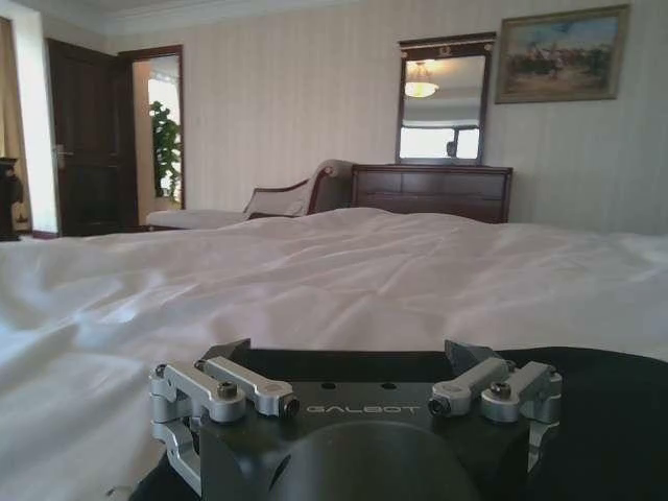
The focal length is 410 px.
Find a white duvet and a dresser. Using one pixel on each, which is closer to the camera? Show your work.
White duvet: pixel (96, 310), depth ≈ 36.5 cm
Dresser: pixel (472, 192), depth ≈ 285.5 cm
Compare the depths: 36.5 < 285.5
Closer to the camera: white duvet
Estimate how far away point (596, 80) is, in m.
2.880
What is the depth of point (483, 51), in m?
3.090
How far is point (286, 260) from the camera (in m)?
0.638
